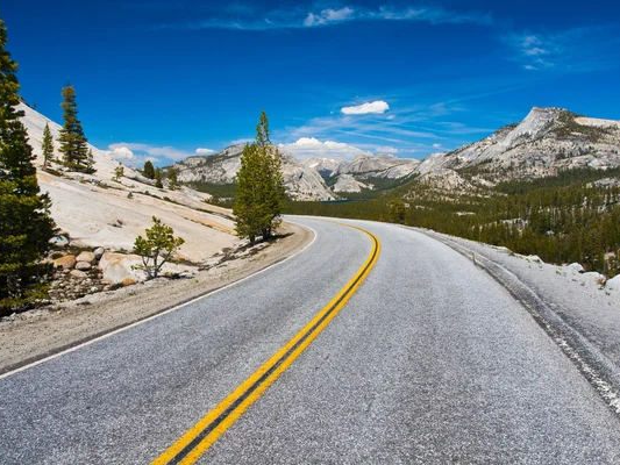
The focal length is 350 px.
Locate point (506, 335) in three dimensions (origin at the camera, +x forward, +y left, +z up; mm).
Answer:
(6053, -3461, -1810)

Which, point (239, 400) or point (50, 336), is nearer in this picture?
point (239, 400)

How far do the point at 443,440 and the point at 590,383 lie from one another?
2458mm

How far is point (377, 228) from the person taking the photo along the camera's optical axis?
30907 millimetres

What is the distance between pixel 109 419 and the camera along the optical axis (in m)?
3.92

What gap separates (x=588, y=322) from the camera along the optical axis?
257 inches

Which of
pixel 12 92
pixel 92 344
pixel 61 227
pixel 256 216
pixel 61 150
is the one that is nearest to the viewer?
pixel 92 344

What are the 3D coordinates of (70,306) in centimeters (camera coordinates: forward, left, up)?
(907, 616, -190)

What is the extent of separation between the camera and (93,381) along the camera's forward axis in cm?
477

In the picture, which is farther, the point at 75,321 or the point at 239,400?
the point at 75,321

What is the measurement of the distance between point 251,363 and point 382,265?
882 centimetres

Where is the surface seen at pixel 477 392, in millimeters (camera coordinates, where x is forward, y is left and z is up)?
(4255, -2070, -1974)

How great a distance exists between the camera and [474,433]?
3.50 meters

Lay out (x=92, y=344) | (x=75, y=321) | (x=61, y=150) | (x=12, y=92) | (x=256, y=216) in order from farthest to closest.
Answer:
(x=61, y=150) → (x=256, y=216) → (x=12, y=92) → (x=75, y=321) → (x=92, y=344)

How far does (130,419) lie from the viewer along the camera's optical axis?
3894 millimetres

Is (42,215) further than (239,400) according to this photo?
Yes

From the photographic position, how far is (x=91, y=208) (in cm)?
2333

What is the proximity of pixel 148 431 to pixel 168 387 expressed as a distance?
90 cm

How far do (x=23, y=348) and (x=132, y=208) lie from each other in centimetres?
2464

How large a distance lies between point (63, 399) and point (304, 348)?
3.24 m

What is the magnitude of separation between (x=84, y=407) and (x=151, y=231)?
1099cm

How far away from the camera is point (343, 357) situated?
532 centimetres

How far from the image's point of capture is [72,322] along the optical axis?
757 centimetres
